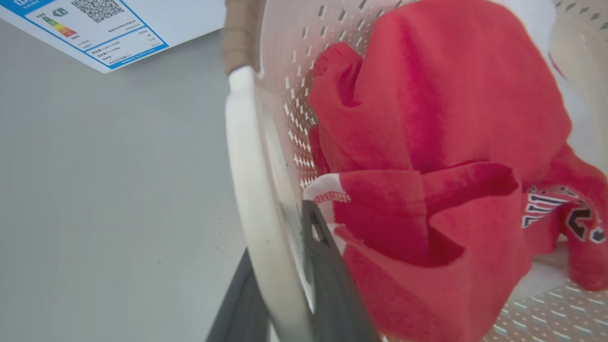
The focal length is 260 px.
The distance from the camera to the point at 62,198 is 0.233 m.
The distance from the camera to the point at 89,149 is 0.229 m.
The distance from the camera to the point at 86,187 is 0.231 m.
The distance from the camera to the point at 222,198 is 0.222 m.
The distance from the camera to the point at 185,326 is 0.229 m.
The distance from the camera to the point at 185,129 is 0.222 m.
